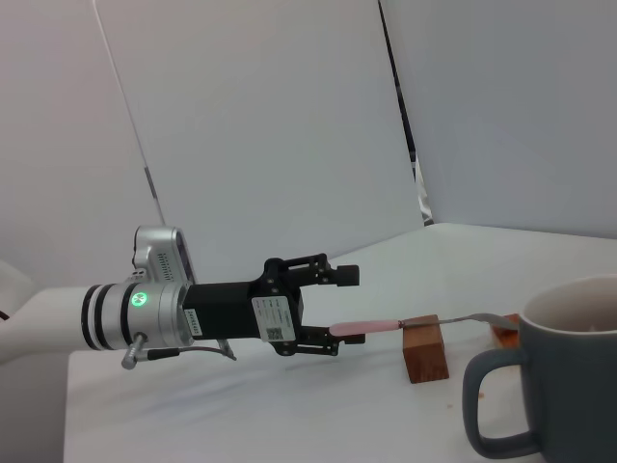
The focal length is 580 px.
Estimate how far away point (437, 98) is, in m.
0.871
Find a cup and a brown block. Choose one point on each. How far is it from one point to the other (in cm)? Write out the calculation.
Cup: pixel (566, 354), depth ≈ 27.3 cm
Brown block: pixel (422, 341), depth ≈ 44.5 cm
Gap in the image plane ≈ 4.3 cm
Depth gap = 44.5 − 27.3 = 17.2 cm
Straight-line distance = √(gap in the image plane² + depth gap²) = √(4.3² + 17.2²) = 17.7 cm
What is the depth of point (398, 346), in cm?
52.8
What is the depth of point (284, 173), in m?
0.881
